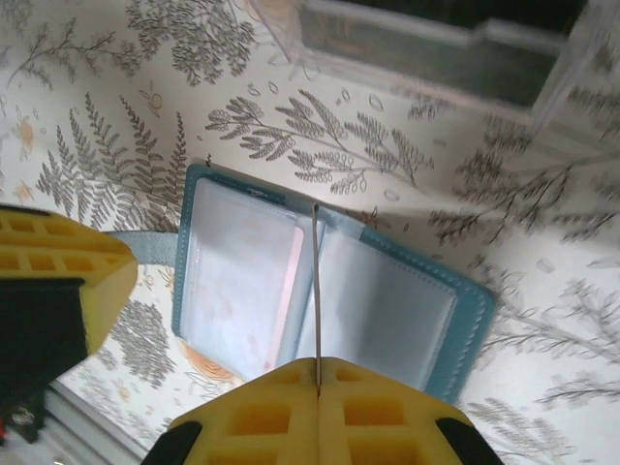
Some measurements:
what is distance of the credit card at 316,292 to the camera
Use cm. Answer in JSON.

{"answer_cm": 16.6}

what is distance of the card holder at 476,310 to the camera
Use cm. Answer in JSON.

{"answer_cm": 14.7}

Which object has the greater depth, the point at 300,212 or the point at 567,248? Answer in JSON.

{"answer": "point at 300,212"}

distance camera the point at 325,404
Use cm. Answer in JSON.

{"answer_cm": 6.8}

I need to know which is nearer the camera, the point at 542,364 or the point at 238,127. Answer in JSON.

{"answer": "point at 542,364"}

